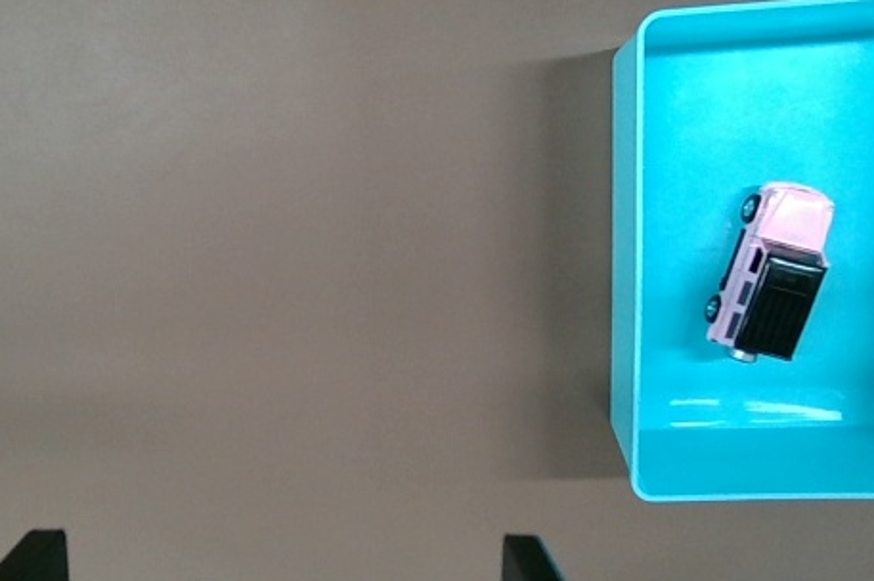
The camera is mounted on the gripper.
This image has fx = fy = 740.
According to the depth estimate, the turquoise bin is 53.4 cm from the camera.
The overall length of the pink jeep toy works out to 13.3 cm.
